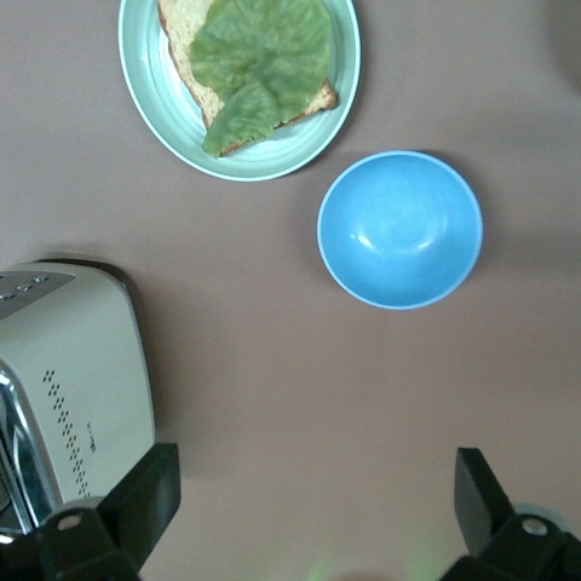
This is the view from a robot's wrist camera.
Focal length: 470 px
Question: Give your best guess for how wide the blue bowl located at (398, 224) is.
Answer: Roughly 0.137 metres.

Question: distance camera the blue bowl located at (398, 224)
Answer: Roughly 0.429 metres.

